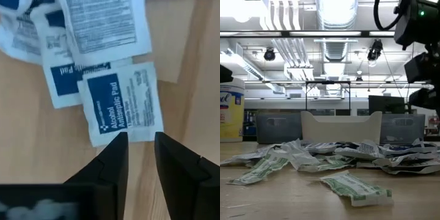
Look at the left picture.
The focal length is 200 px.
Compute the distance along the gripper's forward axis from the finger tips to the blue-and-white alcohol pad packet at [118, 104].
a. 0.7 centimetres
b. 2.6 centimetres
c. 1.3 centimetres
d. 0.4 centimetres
b
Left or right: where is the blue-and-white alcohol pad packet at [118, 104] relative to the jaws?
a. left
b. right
a
